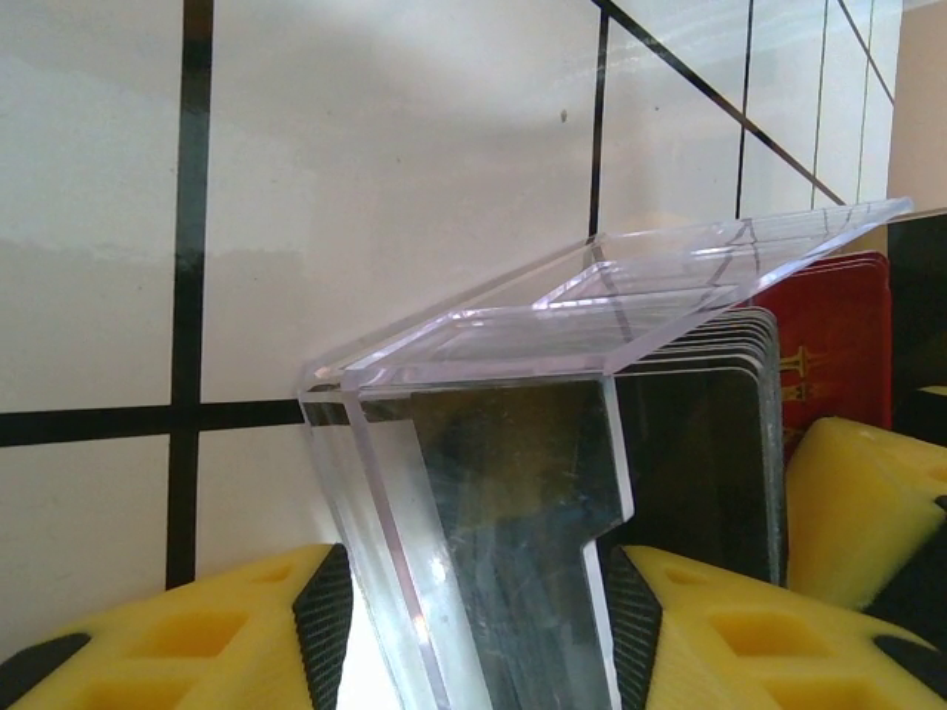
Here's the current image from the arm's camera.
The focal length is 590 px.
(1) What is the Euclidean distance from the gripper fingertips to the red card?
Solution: ~0.078 metres
